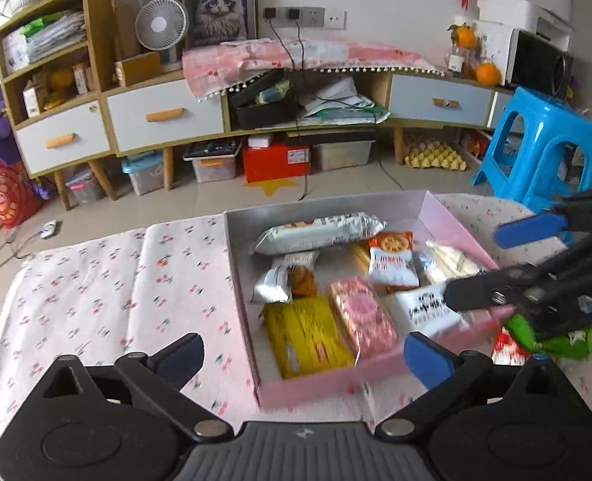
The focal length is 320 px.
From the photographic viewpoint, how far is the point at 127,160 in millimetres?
972

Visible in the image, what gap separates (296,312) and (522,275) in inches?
7.02

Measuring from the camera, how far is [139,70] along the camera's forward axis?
0.771 m

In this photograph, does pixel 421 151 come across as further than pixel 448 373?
Yes

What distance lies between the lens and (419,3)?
95.5 centimetres

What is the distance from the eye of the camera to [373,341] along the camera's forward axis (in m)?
0.225

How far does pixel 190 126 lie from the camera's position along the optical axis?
0.909m

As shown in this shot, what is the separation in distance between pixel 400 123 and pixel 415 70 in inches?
8.07

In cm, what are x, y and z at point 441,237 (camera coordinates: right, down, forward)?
(17.5, -0.5, 35.5)

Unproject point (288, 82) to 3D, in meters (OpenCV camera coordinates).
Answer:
(-0.026, -0.472, 0.868)

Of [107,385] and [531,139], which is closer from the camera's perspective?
[107,385]

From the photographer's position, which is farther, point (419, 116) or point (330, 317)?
point (419, 116)

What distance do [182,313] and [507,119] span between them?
1.145m

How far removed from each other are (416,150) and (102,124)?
1165 millimetres

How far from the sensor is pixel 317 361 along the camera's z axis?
217 millimetres

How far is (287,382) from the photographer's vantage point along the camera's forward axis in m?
0.184

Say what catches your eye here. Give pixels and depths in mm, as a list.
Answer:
- blue plastic stool (540, 151): 711 mm
- red box (276, 161): 1046 mm
- desk fan (162, 23): 763 mm
- low wooden sideboard (165, 116): 855 mm
- cherry-print cloth (106, 279): 307 mm
- microwave (538, 63): 908 mm

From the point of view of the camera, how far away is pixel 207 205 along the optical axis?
982mm
